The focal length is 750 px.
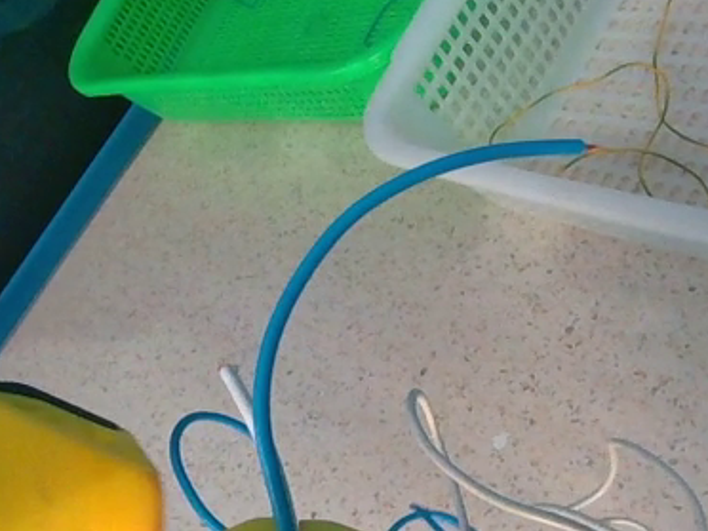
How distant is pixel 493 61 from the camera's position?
0.453 m

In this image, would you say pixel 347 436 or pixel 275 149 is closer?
pixel 347 436

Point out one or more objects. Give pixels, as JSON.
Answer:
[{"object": "blue strand", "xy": [294, 295]}]

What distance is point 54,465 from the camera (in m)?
0.153

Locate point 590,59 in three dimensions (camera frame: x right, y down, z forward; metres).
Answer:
(0.148, -0.129, 0.484)

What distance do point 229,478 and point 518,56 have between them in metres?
0.318

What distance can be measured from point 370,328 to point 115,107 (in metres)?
0.437

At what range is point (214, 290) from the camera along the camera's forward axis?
561 mm

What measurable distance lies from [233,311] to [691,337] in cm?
30.0

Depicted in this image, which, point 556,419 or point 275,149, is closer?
point 556,419

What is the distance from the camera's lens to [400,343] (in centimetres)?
45.8

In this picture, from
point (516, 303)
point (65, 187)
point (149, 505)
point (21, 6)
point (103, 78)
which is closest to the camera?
point (149, 505)

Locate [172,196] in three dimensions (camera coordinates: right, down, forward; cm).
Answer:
(-15.9, -6.0, 64.3)

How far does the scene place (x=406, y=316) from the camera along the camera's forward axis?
18.31 inches

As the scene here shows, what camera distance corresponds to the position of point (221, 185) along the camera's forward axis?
0.617 meters

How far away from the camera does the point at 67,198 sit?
2.461 feet

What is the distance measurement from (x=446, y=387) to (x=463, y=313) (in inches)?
1.83

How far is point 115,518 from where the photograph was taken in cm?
15.1
